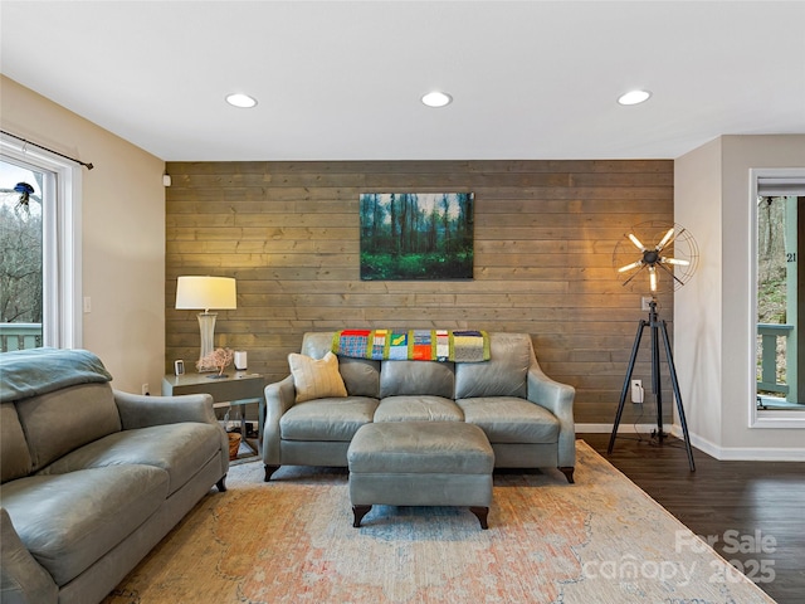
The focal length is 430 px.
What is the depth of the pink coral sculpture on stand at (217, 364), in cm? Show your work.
Edges: (196, 362), (232, 362)
Real size ≈ 27.7 cm
Apparent size = 232 - 196 = 36 px
Distance = focal length · real size / apparent size = 430 · 27.7 / 36 = 330.9 cm
